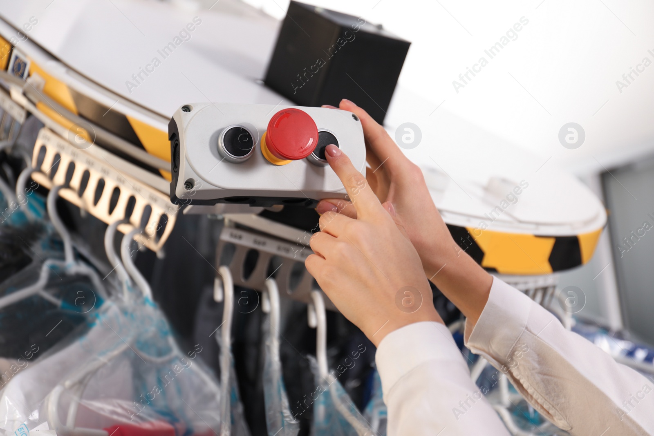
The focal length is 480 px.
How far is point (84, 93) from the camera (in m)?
0.545
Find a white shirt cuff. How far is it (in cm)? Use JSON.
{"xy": [414, 351], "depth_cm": 37.9}
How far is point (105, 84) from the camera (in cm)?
55.2
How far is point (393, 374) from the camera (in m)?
0.385
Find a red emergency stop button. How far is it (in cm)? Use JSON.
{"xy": [289, 137], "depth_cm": 42.0}
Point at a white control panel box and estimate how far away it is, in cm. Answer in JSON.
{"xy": [260, 153], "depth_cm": 44.2}
